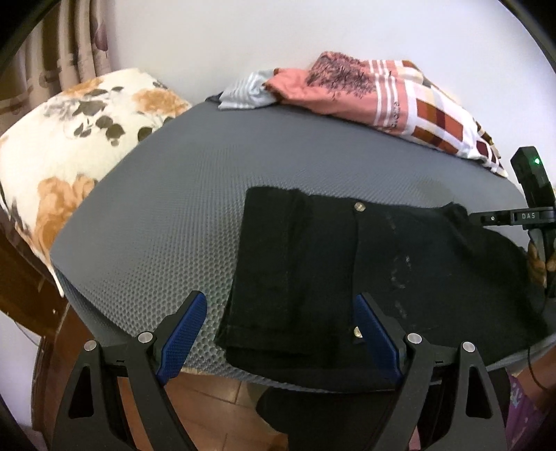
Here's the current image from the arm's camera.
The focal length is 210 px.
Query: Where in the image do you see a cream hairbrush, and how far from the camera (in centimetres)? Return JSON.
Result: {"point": null, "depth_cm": null}
Query: camera to the point at <156, 217> distance pls
Use centimetres. Return JSON.
Result: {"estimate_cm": 23.5}
Query: Point to a brown floor, then give the depth in centimetres. Return JSON.
Result: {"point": [215, 399], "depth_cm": 49.5}
Query: Please tell me the depth of the point at <385, 216> as seen from the camera. Use centimetres. Return JSON.
Result: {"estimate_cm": 19.0}
